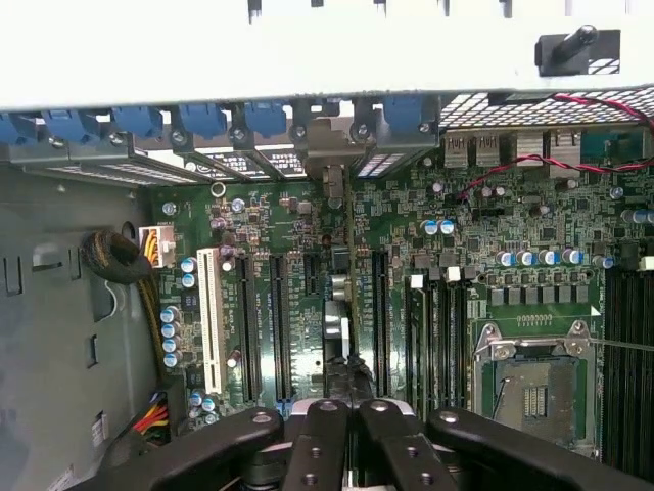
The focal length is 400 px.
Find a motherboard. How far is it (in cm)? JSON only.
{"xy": [448, 286], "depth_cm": 23.8}
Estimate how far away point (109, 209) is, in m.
0.209
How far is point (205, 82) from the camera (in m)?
0.091
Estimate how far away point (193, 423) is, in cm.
24.8
